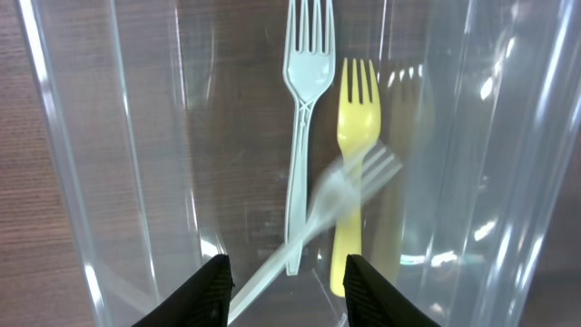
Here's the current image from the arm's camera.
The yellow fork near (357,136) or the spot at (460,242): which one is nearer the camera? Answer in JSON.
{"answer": "yellow fork near (357,136)"}

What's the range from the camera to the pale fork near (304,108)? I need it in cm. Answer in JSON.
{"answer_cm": 17.1}

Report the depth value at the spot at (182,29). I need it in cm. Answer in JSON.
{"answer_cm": 15.4}

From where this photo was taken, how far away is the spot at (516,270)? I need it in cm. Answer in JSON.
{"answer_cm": 23.4}

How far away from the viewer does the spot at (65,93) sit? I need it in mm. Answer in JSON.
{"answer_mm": 157}

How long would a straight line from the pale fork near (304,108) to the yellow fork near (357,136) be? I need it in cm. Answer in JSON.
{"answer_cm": 3.5}

